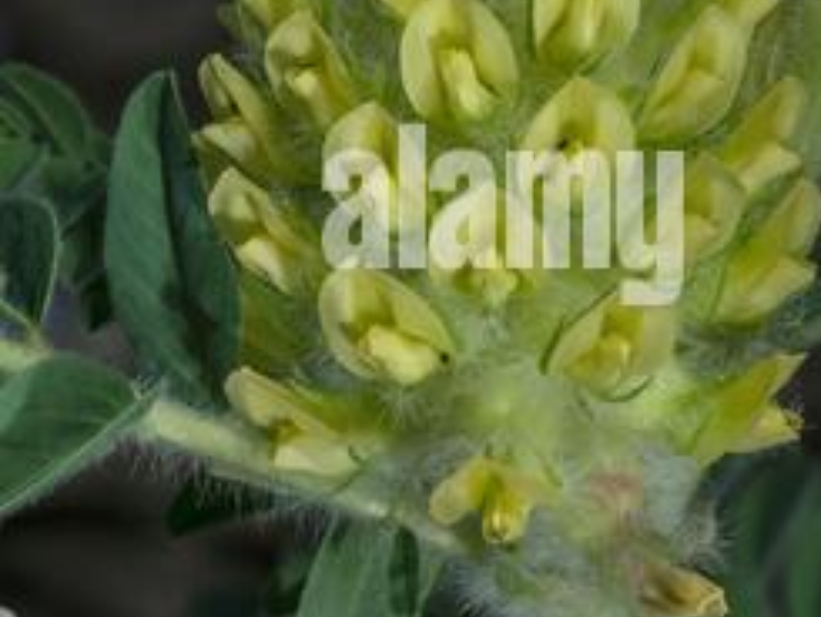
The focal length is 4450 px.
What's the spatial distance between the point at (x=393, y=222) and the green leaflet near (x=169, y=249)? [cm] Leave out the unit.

2.4

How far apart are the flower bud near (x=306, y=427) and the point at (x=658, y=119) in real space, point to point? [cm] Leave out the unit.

3.8

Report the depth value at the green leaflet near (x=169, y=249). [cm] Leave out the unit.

37.0

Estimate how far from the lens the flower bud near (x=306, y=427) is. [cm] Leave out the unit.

35.8

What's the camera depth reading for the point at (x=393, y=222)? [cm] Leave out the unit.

35.6

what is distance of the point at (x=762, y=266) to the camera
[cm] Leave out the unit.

36.3

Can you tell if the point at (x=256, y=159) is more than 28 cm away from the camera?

Yes

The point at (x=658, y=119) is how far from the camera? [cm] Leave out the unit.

36.1

